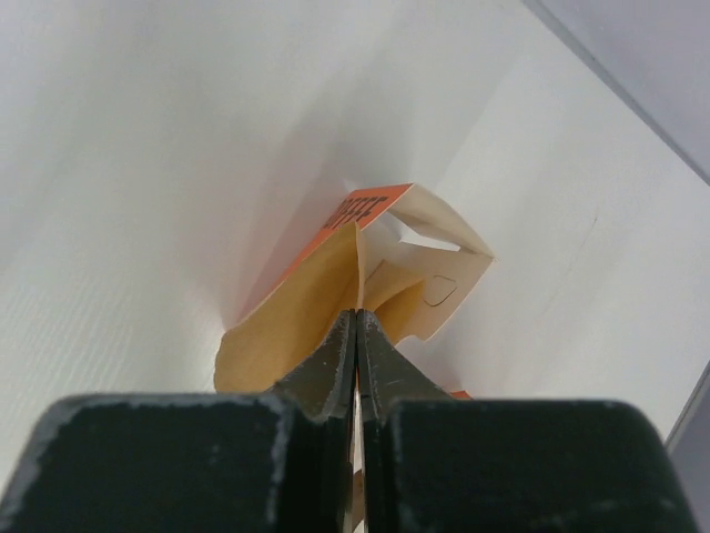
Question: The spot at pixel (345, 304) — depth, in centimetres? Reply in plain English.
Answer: The spot at pixel (345, 304) has a depth from the camera of 15.8 cm.

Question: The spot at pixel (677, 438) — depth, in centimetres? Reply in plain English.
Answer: The spot at pixel (677, 438) has a depth from the camera of 45.4 cm.

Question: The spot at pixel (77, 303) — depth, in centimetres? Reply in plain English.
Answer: The spot at pixel (77, 303) has a depth from the camera of 26.3 cm.

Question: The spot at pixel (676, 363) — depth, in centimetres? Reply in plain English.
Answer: The spot at pixel (676, 363) has a depth from the camera of 42.6 cm.

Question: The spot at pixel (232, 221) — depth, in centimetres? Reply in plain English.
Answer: The spot at pixel (232, 221) has a depth from the camera of 28.3 cm.

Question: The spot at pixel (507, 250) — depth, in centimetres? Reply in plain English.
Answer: The spot at pixel (507, 250) has a depth from the camera of 34.6 cm.

